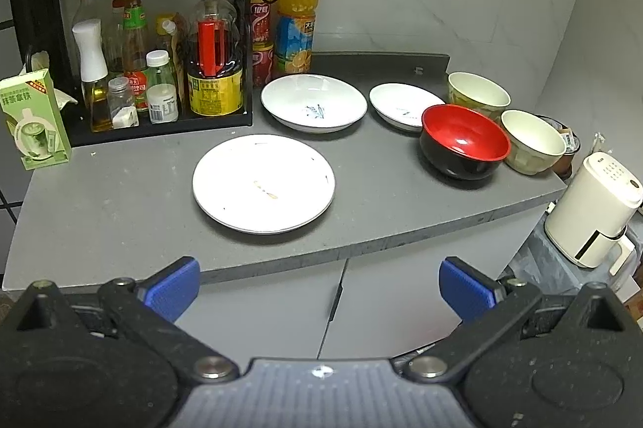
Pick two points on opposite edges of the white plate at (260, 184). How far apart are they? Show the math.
Real span ≈ 19.6 cm
Edge pixels: (192, 184), (334, 184)
Span in pixels = 334 − 192 = 142 px
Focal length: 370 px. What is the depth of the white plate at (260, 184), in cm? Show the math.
Distance from the camera = focal length × real span / span in pixels = 370 × 19.6 / 142 = 51.1 cm
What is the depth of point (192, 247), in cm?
44.1
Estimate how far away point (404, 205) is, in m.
0.542
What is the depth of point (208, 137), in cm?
61.3
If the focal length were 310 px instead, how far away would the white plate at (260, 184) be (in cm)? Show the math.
Distance from the camera = focal length × real span / span in pixels = 310 × 19.6 / 142 = 42.8 cm
